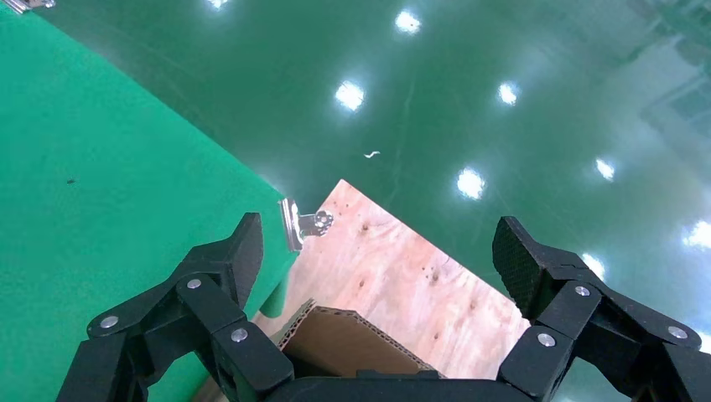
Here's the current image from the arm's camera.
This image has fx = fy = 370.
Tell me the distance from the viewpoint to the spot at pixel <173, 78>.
498 mm or so.
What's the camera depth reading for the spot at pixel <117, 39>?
Depth: 497 mm.
